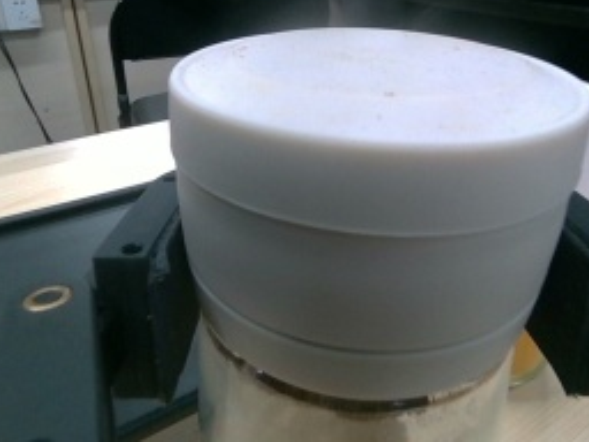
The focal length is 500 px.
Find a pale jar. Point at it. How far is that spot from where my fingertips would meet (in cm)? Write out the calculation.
Where the fingertips would meet: at (349, 195), depth ≈ 11.2 cm
Pale jar: at (369, 235), depth ≈ 5.6 cm
Forward = object depth - fingertip depth = 5.6 - 11.2 = -5.6 cm
Right of the fingertips ≈ -0.3 cm
Down from the fingertips ≈ 0.1 cm
Distance = √(forward² + right² + down²) = √((-5.6)² + (-0.3)² + 0.1²) = 5.6 cm
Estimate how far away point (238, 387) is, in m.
0.074
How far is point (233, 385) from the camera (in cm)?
7.5
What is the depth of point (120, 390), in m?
0.075
